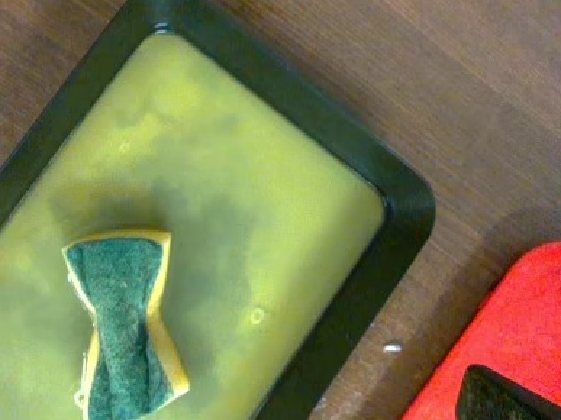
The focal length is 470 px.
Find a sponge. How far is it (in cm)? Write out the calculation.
Location: (134, 378)
Edges: (112, 231), (135, 417)
Apparent size = sqrt((135 - 112)^2 + (417 - 231)^2) = 187 px
True size ≈ 9.2 cm
Depth = focal length * true size / apparent size = 470 * 9.2 / 187 = 23.1 cm
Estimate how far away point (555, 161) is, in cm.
30.6
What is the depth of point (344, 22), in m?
0.278
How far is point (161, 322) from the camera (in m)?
0.260
